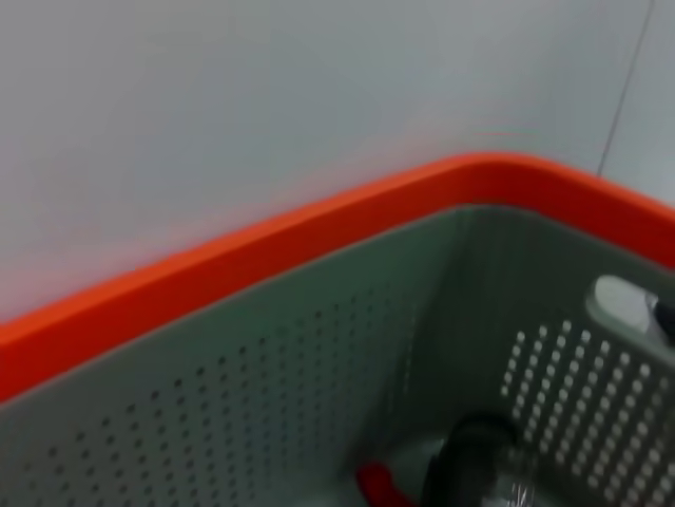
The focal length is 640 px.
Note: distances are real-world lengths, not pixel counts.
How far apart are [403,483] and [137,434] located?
0.593ft

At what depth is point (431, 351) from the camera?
0.359m

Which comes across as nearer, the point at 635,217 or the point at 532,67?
the point at 635,217

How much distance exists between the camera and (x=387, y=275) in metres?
0.306

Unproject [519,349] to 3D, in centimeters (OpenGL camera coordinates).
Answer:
(10.0, -4.9, -34.4)

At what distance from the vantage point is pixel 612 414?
0.321m

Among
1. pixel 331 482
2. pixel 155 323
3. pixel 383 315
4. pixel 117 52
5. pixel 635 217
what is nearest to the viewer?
pixel 117 52

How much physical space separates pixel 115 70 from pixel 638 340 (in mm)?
251

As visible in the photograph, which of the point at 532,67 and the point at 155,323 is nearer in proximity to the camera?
the point at 155,323

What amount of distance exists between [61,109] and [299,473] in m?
0.231

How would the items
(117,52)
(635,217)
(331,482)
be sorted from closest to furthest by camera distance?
(117,52) → (635,217) → (331,482)

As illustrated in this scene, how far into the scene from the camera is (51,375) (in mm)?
215

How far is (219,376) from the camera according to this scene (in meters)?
0.269

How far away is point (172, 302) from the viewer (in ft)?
0.769

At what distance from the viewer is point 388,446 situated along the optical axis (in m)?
0.385

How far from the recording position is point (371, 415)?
361 millimetres

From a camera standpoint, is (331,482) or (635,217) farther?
(331,482)

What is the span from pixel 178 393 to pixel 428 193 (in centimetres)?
14.0

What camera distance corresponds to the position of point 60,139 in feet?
0.636

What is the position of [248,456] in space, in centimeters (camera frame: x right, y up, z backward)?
(-4.0, -9.6, -31.0)

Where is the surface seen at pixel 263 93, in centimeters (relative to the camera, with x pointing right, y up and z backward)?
(-2.5, 6.0, -23.4)

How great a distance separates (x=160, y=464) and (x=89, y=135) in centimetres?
14.4

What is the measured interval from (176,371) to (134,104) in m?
0.105
